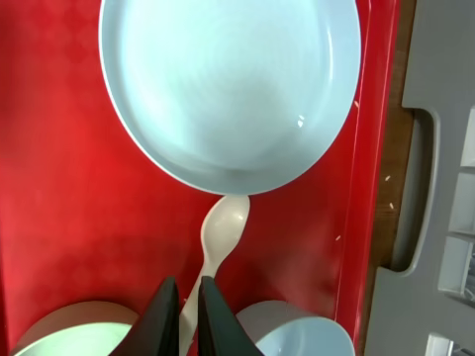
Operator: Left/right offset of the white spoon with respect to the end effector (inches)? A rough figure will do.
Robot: right: 1
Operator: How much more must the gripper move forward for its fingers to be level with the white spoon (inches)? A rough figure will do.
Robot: 5
